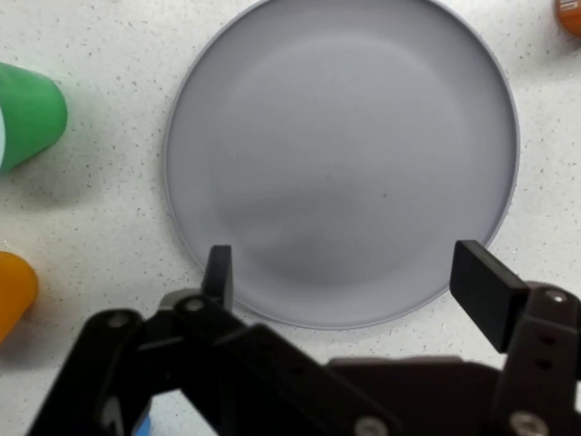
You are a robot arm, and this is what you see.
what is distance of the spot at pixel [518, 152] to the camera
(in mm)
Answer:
Looks like 338mm.
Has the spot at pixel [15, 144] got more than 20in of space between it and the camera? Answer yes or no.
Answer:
No
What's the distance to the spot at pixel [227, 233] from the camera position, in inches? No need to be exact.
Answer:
14in from the camera.
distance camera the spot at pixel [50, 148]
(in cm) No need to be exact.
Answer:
Estimated at 33cm.
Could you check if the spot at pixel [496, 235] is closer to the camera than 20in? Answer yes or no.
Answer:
Yes
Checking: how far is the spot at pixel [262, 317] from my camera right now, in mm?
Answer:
Its depth is about 384mm.
